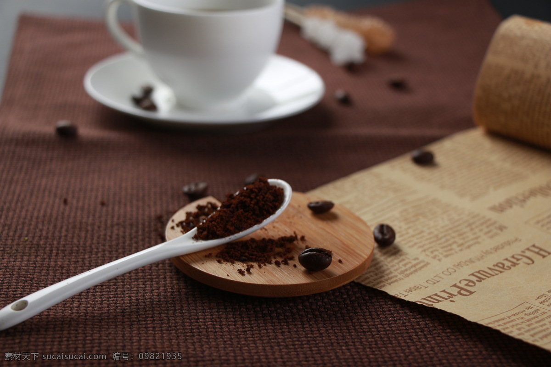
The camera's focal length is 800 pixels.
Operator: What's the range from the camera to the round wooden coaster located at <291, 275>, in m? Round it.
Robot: The round wooden coaster located at <291, 275> sits about 0.32 m away.
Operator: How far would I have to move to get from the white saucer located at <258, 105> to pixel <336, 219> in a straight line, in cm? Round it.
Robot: Close to 14 cm.
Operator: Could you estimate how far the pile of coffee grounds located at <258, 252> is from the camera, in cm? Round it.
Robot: Estimated at 33 cm.
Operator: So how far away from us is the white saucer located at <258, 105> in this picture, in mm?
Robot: About 475 mm.
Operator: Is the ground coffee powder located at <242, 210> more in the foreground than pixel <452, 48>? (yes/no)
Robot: yes
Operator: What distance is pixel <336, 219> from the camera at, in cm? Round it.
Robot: Close to 36 cm.
